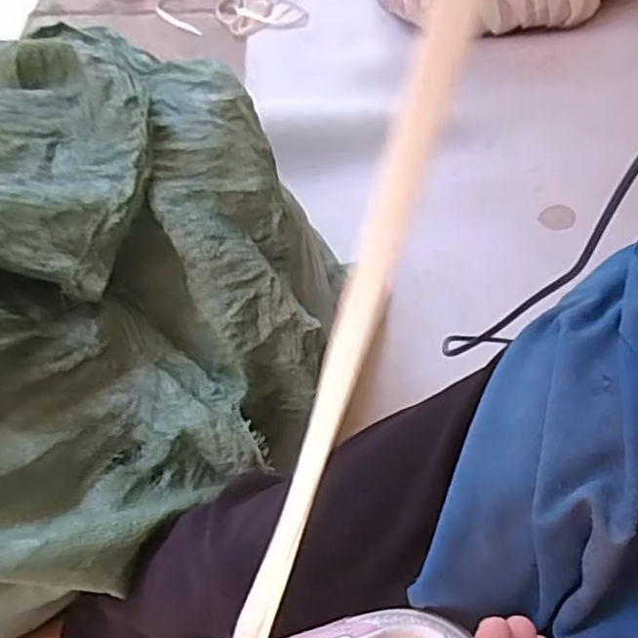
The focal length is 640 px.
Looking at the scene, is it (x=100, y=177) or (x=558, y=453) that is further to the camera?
(x=100, y=177)

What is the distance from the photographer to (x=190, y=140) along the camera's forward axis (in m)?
0.636

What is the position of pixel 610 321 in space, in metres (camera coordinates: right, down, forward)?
(0.171, 0.000, 0.361)

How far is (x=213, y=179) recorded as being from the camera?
2.064ft

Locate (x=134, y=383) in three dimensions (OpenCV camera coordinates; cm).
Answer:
(-14.5, 6.2, 58.8)

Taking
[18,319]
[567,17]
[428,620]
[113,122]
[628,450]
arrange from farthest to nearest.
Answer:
1. [567,17]
2. [113,122]
3. [18,319]
4. [428,620]
5. [628,450]

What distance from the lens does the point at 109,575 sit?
458 mm

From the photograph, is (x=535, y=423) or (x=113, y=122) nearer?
(x=535, y=423)

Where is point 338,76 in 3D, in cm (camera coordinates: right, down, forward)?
(5.4, -37.7, 120.6)

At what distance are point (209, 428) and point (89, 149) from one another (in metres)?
0.245

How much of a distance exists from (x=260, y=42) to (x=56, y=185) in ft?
2.562

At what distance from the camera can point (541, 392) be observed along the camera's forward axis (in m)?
0.351

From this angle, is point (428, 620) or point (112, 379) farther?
point (112, 379)

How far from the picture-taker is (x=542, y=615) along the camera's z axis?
0.347 m

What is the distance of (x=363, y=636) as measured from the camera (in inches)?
12.32

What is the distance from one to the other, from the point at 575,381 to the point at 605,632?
14.1 centimetres

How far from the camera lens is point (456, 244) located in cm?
94.8

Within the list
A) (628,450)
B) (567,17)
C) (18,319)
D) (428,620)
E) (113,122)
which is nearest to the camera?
(628,450)

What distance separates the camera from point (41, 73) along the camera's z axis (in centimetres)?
67.9

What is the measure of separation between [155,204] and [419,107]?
0.632 metres

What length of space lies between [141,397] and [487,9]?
0.875 metres

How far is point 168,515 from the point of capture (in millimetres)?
497

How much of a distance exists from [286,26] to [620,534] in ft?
3.951
